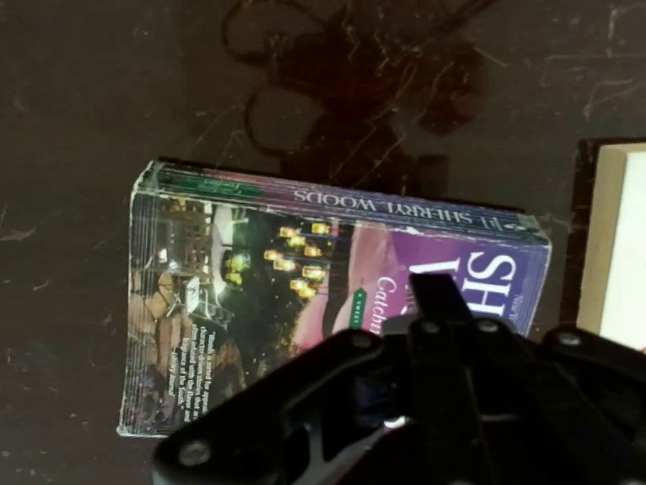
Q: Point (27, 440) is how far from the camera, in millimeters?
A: I'd say 262 mm.
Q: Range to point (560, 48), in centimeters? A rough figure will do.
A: Depth: 20 cm.
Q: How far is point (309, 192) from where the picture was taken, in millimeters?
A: It's roughly 206 mm from the lens.
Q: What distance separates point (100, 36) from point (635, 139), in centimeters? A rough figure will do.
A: It's about 23 cm.
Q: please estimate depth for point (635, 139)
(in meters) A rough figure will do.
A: I'd say 0.21 m.
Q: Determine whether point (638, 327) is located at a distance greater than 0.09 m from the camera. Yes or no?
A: yes
